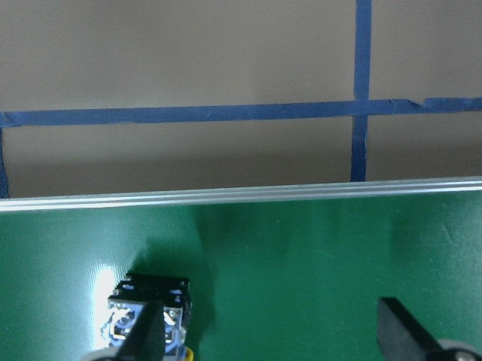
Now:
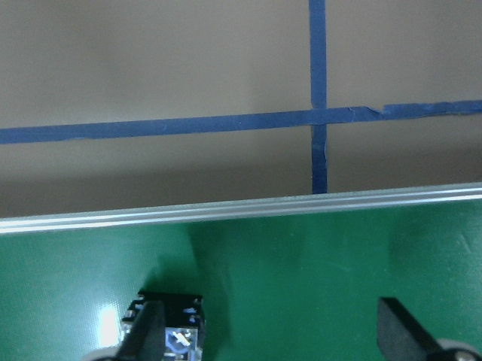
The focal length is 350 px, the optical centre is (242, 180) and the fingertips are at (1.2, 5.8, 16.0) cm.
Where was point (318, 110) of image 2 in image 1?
[360, 101]
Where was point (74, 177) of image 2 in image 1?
[116, 161]
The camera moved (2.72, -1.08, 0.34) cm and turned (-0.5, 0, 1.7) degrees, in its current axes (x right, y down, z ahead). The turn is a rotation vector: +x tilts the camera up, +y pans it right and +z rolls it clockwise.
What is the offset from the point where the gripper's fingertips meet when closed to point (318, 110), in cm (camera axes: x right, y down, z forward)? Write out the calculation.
Same point in image 1: (360, 101)
Lens distortion: small
Corrected for the turn = (360, 101) rotated by (0.5, 0, -1.7) degrees = (358, 94)
Parallax in x = 358 − 318 = 40 px
Pixels from centre = 358 − 242 = 116 px
Depth = (focal length × move right − pixels from centre × move ahead) ÷ parallax = (350 × 2.72 − 116 × 0.34) ÷ 40 = (952 − 39.44) ÷ 40 = 912.56 ÷ 40 = 22.8 cm
Right of the camera = (x − centre x) × depth ÷ focal length = (318 − 242) × 22.8 ÷ 350 = 5.0 cm
Down from the camera = (y − centre y) × depth ÷ focal length = (110 − 180) × 22.8 ÷ 350 = -4.6 cm
From the fingertips = (right, down, depth) − fingertips = (5.0, -4.6, 22.8) − (1.2, 5.8, 16.0) = (3.8, -10.4, 6.8) cm
Between the fingers? no
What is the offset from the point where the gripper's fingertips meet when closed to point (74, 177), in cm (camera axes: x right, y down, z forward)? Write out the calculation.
Same point in image 1: (116, 161)
Lens distortion: small
Corrected for the turn = (116, 161) rotated by (0.5, 0, -1.7) degrees = (115, 162)
Parallax in x = 115 − 74 = 41 px
Pixels from centre = 115 − 242 = -127 px
Depth = (focal length × move right − pixels from centre × move ahead) ÷ parallax = (350 × 2.72 − (-127) × 0.34) ÷ 41 = (952 − (-43.18)) ÷ 41 = 995.18 ÷ 41 = 24.3 cm
Right of the camera = (x − centre x) × depth ÷ focal length = (74 − 242) × 24.3 ÷ 350 = -11.7 cm
Down from the camera = (y − centre y) × depth ÷ focal length = (177 − 180) × 24.3 ÷ 350 = -0.2 cm
From the fingertips = (right, down, depth) − fingertips = (-11.7, -0.2, 24.3) − (1.2, 5.8, 16.0) = (-12.9, -6.0, 8.3) cm
Between the fingers? no
